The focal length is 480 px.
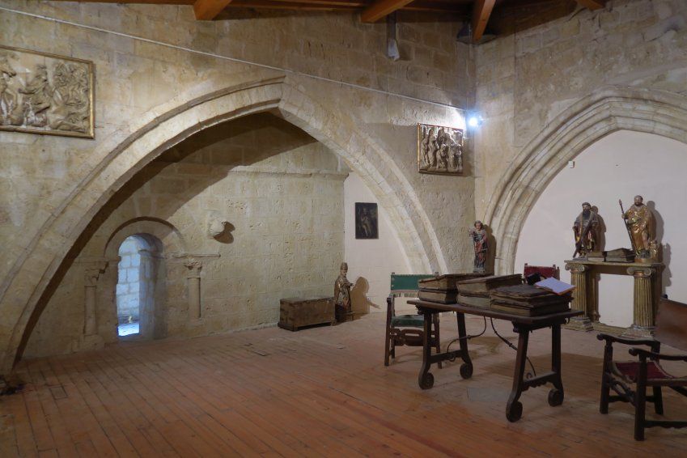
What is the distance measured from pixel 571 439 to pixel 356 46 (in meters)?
5.32

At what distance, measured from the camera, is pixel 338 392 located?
3729 mm

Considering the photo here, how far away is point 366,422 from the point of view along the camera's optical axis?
10.3ft

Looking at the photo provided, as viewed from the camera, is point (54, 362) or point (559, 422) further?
point (54, 362)

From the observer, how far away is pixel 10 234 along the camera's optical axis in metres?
4.24

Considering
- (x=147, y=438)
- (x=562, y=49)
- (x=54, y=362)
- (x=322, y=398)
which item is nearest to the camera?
(x=147, y=438)

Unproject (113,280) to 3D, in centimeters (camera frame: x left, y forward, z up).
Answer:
(269, 559, -60)

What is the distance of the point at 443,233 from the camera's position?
23.5ft

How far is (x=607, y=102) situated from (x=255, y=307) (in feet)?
17.4

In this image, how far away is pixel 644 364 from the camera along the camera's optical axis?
8.89 ft

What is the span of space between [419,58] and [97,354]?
5724 millimetres

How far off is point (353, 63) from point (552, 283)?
429cm

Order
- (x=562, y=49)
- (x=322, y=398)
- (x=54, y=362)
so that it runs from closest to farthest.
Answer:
(x=322, y=398) → (x=54, y=362) → (x=562, y=49)

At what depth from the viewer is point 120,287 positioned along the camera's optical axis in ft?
28.6

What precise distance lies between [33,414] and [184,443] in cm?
135

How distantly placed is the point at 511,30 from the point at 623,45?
173 cm

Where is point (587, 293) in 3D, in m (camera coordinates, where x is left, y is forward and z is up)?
(-3.09, 6.06, -0.82)

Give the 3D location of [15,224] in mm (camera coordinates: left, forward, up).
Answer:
(2924, 4258, 40)

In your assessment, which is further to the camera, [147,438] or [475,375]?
[475,375]

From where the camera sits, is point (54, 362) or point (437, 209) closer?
point (54, 362)

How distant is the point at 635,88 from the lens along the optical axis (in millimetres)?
5723

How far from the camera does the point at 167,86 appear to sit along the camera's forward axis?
5004 mm

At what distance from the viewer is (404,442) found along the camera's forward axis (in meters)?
2.82
